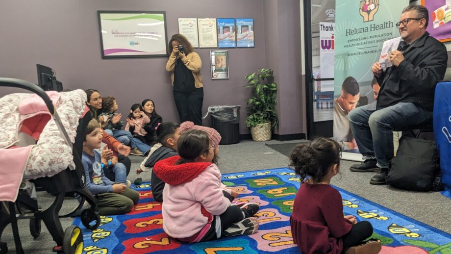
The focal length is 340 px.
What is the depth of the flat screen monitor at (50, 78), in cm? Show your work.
Opposite edges: (46, 66), (46, 90)
Real span ≈ 21.7 cm
Apparent span = 90 - 66 = 24 px
Distance = focal length × real span / apparent span = 340 × 21.7 / 24 = 307.4 cm
